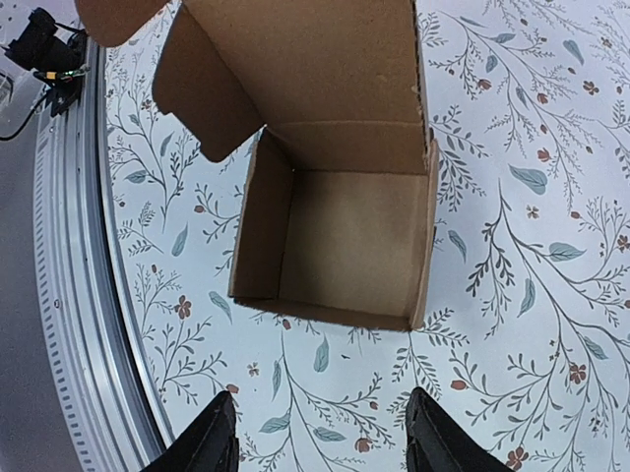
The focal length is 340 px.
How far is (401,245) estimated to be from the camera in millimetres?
224

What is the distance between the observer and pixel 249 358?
0.791ft

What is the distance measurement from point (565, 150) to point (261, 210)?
0.239 meters

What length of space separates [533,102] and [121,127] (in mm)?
426

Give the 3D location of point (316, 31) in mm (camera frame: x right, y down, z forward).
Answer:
(0, -86, 126)

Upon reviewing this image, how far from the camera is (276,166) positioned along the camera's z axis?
8.95 inches

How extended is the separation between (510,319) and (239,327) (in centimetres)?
19.9

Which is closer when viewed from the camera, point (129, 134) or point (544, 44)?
point (544, 44)

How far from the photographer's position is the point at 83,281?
304 millimetres

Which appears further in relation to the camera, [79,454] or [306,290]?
[79,454]

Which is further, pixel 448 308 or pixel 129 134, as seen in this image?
pixel 129 134

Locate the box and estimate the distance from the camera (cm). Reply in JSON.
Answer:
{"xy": [345, 231], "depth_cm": 23.6}

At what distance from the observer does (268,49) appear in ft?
0.461

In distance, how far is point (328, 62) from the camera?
142 mm

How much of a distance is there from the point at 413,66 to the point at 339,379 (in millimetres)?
200

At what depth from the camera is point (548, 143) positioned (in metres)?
0.216

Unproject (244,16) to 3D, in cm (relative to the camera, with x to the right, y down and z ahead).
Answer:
(-3.1, -9.5, 12.3)

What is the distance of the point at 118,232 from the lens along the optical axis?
0.302 meters
